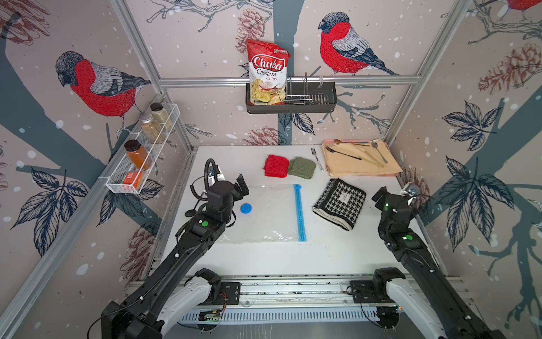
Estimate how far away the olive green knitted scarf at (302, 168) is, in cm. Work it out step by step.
Edges: (289, 164), (314, 171)
Real size ≈ 13.8 cm
Apparent size = √((314 - 289)² + (171 - 164)²) = 26 px
Focal length ≈ 210 px
Depth = focal length · real size / apparent size = 210 · 13.8 / 26 = 111.5 cm
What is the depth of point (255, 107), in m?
0.92
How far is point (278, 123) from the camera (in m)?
1.19
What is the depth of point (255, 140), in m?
1.26
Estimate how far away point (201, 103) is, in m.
1.08
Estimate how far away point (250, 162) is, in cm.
115.7
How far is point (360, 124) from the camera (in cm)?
121.0
